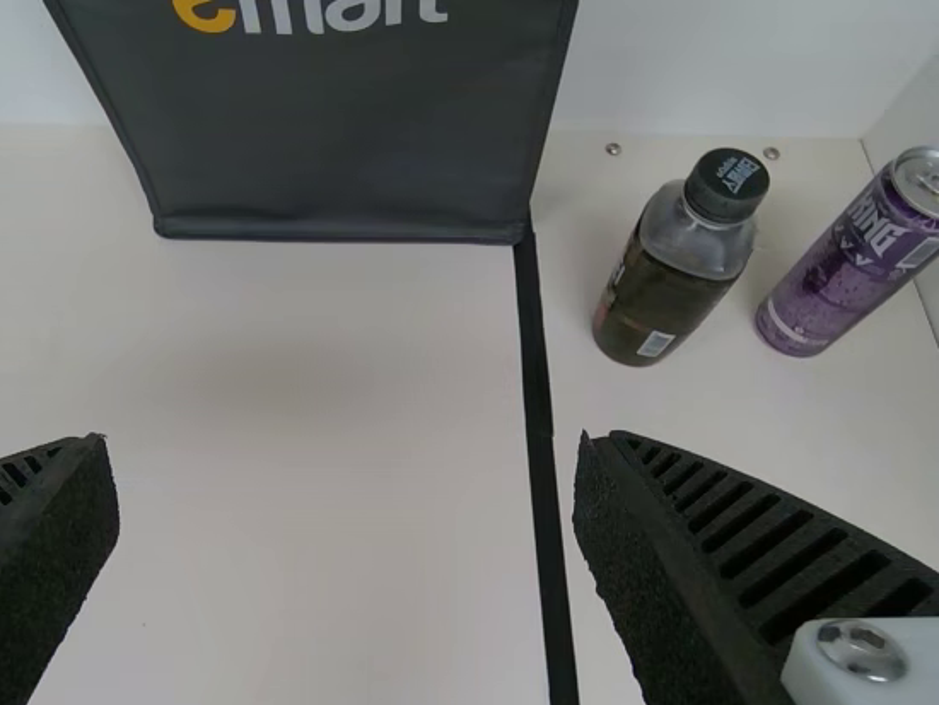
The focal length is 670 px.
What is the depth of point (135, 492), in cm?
45.0
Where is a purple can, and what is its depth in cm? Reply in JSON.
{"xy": [857, 256], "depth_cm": 40.7}
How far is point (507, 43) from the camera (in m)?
0.389
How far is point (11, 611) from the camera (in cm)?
8.0
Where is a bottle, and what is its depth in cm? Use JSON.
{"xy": [675, 263], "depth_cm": 39.0}
